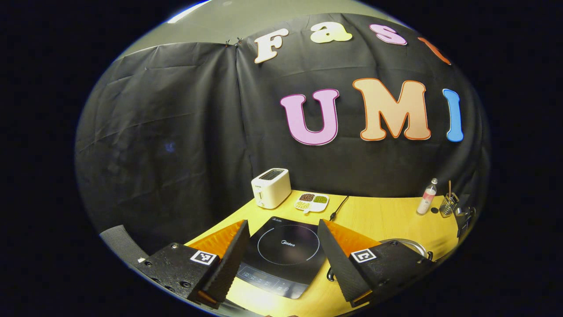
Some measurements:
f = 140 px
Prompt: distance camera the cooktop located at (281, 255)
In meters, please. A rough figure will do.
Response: 0.31

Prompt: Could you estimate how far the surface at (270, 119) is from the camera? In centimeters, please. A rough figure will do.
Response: 71

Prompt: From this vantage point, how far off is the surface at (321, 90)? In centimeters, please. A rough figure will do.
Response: 52

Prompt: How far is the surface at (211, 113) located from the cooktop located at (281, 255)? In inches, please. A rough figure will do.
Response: 32

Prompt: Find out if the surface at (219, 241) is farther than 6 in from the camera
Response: No

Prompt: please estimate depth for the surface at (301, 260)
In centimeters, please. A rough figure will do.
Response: 29

